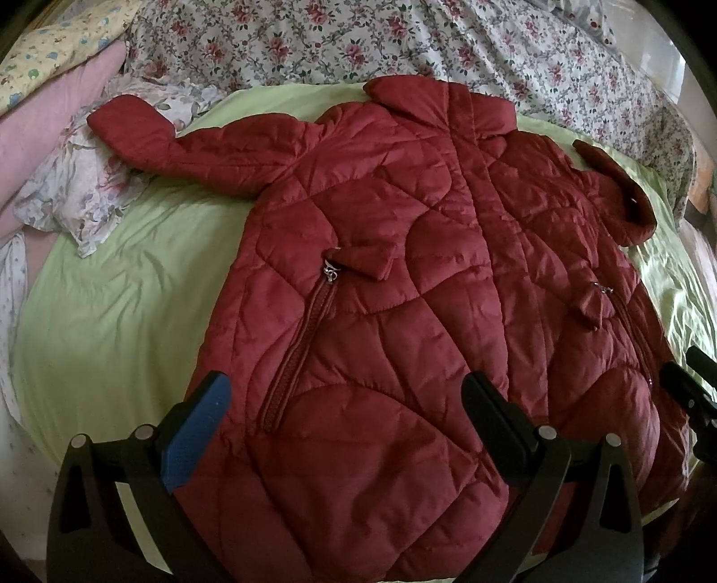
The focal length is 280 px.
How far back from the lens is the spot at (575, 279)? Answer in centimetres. Roughly 22 cm
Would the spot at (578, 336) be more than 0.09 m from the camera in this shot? Yes
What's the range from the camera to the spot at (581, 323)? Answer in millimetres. Roughly 187 mm
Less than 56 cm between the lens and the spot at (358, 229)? Yes
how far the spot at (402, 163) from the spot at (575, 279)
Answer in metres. Roughly 0.23 m
